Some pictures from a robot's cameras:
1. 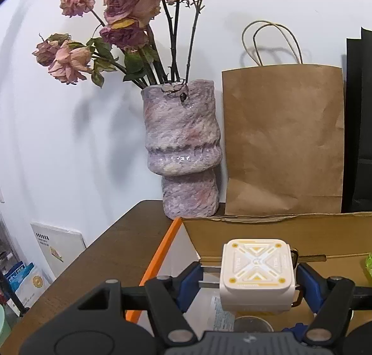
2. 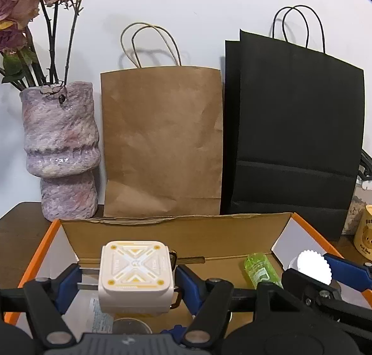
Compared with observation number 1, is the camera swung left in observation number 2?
no

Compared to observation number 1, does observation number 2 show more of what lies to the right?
yes

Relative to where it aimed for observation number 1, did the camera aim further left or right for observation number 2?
right

